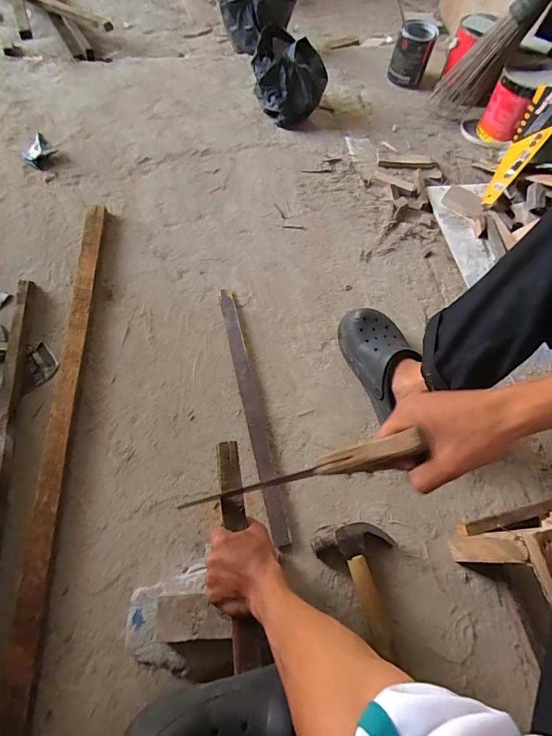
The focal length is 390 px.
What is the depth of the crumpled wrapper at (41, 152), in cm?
94.9
